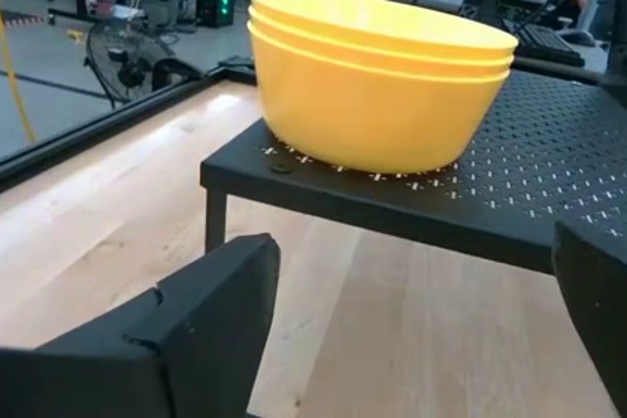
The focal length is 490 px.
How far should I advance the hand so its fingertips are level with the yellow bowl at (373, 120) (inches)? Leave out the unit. 3.4
